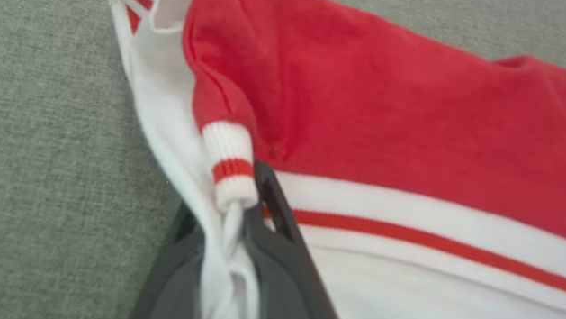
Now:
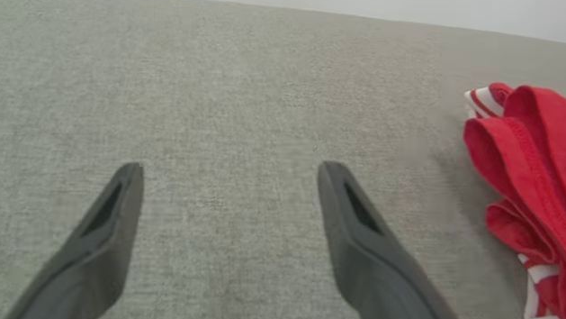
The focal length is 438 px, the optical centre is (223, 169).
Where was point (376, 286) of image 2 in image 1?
on the gripper
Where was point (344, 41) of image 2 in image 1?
out of view
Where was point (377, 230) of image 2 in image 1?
on the gripper
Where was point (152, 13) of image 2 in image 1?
out of view
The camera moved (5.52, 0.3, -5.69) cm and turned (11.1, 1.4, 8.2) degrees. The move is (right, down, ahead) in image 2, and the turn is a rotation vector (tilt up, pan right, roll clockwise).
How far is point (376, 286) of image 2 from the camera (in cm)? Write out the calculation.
Match in image 1: it moves with the camera, so can't triangulate
Depth by eye ≈ 7.7 cm
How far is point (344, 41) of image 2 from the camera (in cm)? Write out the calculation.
Match in image 1: out of view, so can't triangulate
Depth by eye ≈ 34.8 cm
